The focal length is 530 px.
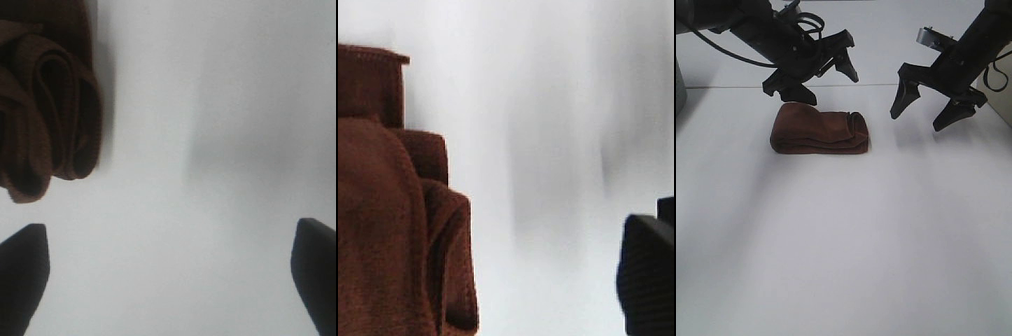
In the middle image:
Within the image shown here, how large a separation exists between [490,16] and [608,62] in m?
0.096

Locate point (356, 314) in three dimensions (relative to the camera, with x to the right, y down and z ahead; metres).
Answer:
(-0.049, 0.048, 0.174)

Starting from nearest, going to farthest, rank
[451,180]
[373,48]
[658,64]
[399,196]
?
[399,196], [373,48], [451,180], [658,64]

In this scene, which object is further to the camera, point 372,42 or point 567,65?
point 567,65

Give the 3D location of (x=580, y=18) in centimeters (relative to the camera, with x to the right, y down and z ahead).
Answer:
(4.5, -8.9, 31.7)

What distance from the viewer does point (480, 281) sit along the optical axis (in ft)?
0.899

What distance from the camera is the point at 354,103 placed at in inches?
8.65

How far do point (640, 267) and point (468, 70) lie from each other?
169 millimetres

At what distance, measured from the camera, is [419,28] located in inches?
9.59

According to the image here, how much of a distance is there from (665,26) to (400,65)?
0.715ft

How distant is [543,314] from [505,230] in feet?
0.177

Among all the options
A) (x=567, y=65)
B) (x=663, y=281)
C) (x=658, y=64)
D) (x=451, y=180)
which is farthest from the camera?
(x=658, y=64)

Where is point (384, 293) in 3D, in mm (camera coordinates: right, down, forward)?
(-42, 43, 183)

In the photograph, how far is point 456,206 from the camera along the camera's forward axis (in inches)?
8.00

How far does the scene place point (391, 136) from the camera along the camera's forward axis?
19.6 centimetres

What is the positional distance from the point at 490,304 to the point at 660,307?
17.8 cm

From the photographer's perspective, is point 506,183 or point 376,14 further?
point 506,183

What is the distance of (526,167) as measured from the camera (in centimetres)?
29.2

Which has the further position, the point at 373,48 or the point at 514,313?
the point at 514,313

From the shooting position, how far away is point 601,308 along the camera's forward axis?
336mm

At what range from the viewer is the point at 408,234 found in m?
0.188

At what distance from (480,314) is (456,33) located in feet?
0.463

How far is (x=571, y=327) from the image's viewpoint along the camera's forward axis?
0.319m
